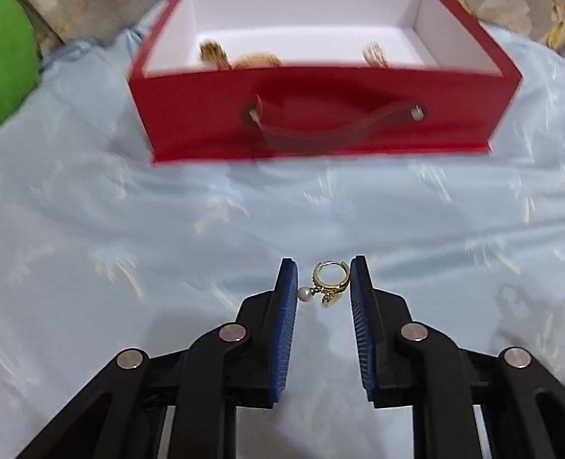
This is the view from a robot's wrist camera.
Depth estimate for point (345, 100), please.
239 millimeters
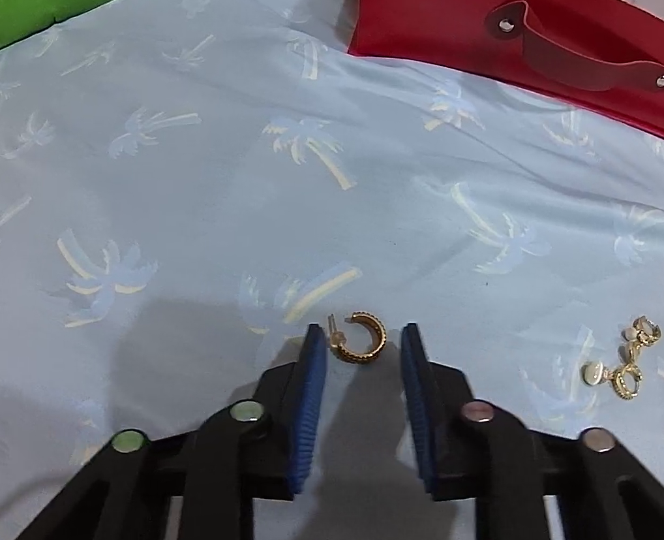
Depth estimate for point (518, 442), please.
66 millimeters
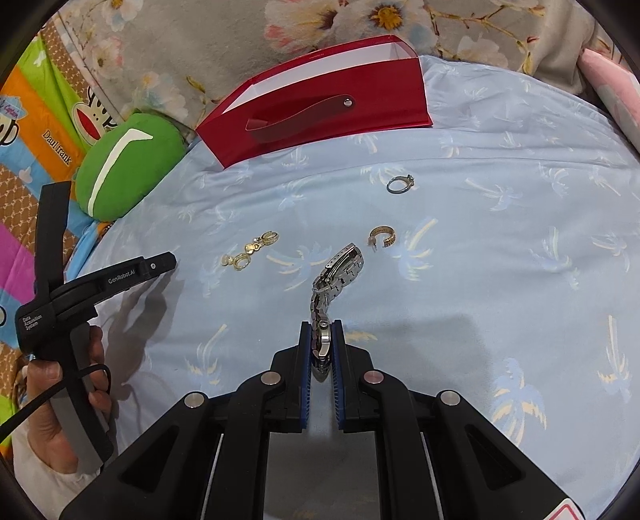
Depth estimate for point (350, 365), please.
88 millimeters
